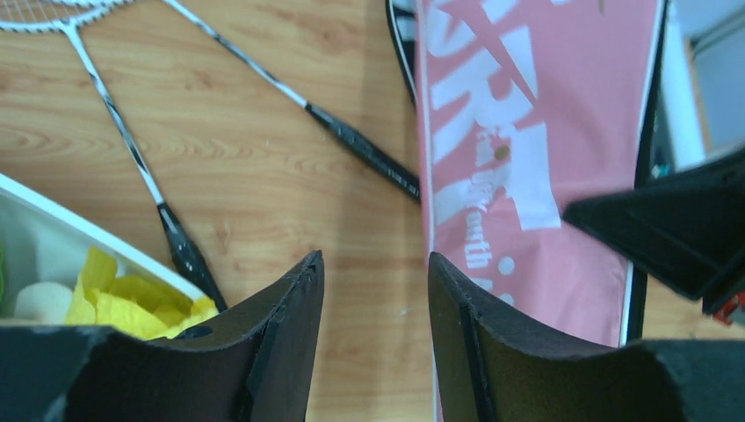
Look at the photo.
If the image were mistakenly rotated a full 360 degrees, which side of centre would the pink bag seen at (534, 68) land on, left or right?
Right.
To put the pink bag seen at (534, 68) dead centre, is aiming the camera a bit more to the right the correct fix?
Yes.
